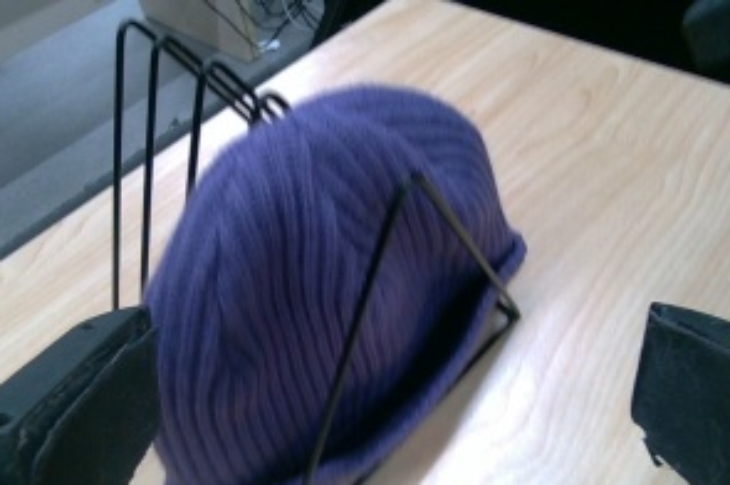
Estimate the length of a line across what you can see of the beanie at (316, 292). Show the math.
Actual size ≈ 17.3 cm
Endpoints: (161, 460), (472, 124)
Size in pixels = √((472 − 161)² + (460 − 124)²) = 458 px
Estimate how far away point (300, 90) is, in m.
0.48
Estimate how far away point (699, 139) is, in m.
0.39
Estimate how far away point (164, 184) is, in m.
0.43
